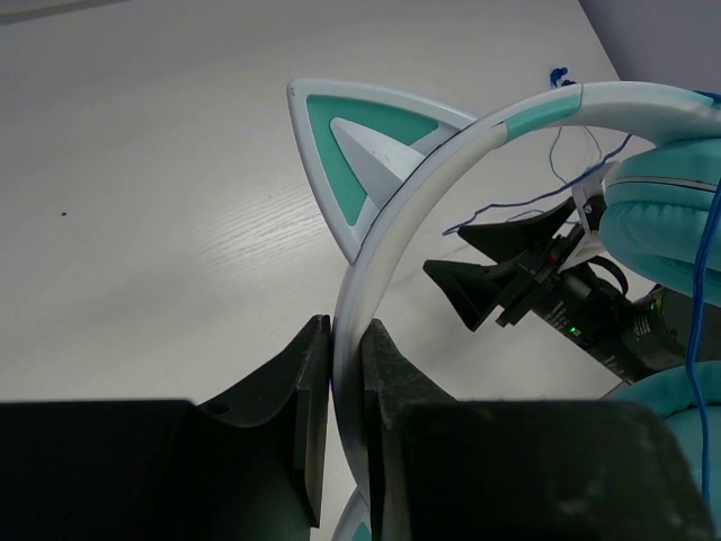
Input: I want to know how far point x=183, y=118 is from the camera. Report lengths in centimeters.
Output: 49.3cm
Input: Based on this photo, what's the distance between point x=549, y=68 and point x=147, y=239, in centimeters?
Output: 62.8cm
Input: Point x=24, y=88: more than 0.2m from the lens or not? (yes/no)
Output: Yes
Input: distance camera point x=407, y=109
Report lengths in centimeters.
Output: 12.0cm
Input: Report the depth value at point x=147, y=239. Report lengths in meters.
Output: 0.460m
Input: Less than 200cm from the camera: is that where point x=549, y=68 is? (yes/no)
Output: Yes
